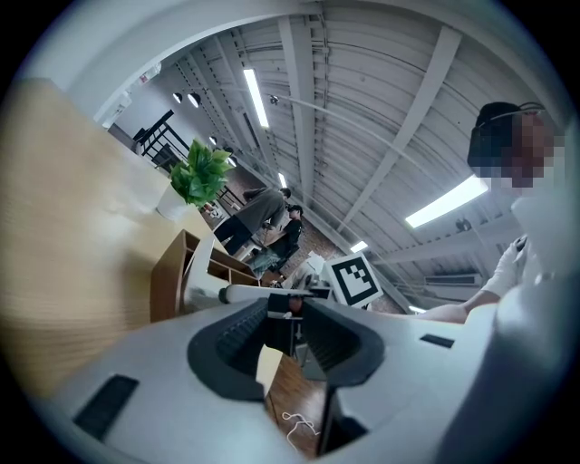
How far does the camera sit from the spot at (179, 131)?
3.52 meters
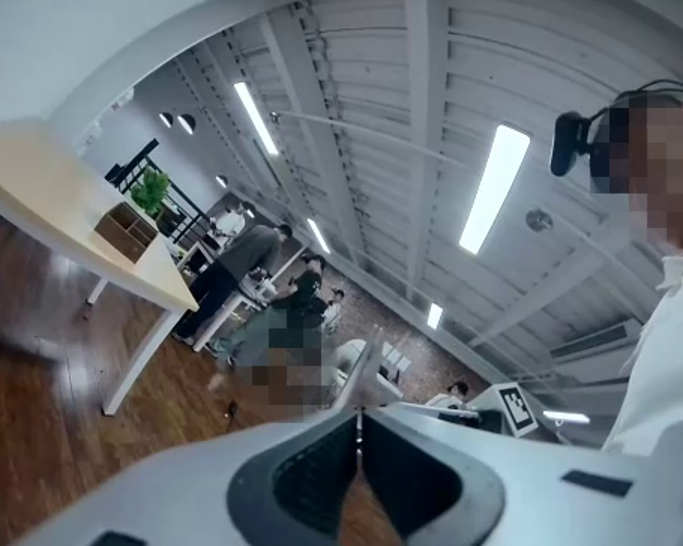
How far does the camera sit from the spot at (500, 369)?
3.70 meters
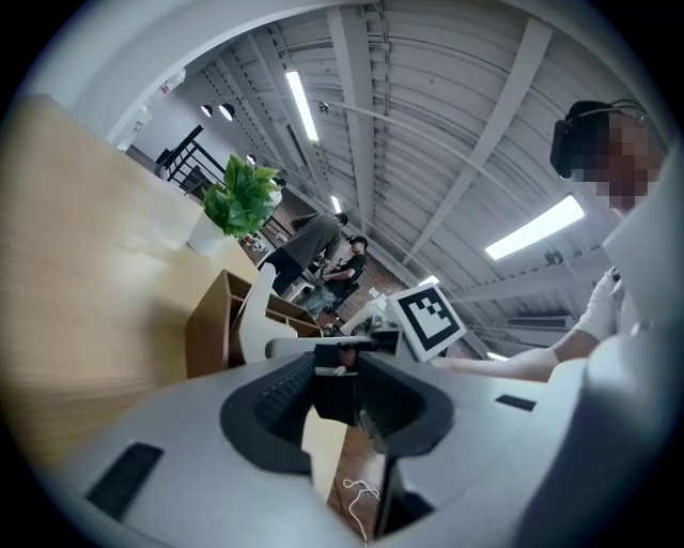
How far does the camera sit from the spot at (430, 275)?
4.00 meters
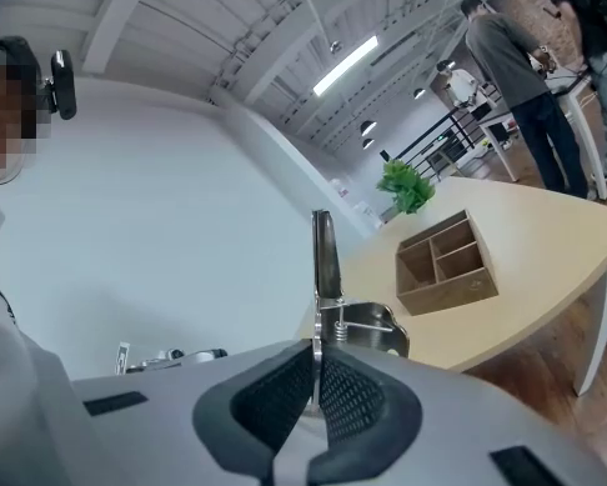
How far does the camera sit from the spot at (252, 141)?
1.71 meters
